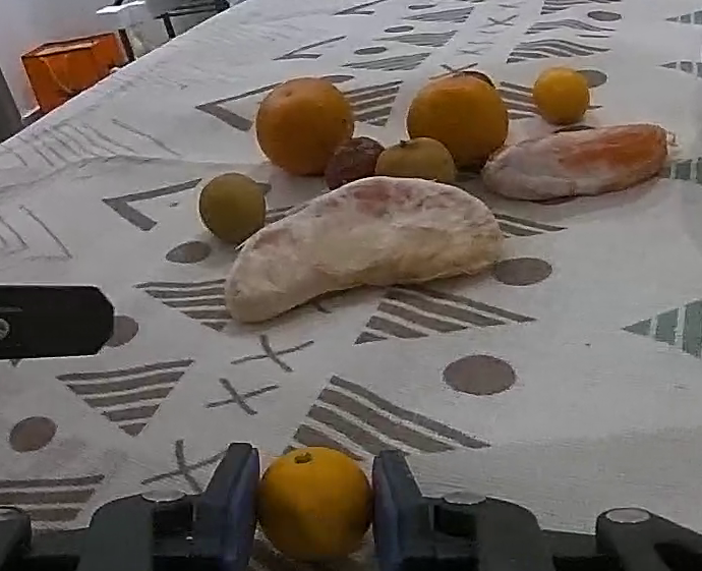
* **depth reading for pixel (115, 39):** 2.384 m
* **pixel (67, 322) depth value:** 0.187 m
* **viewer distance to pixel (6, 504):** 0.194 m
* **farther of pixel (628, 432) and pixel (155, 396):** Pixel (155, 396)
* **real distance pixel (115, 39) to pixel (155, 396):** 2.444 m
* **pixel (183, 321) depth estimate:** 0.247 m
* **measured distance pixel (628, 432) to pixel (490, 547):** 0.097 m
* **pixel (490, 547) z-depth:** 0.086 m
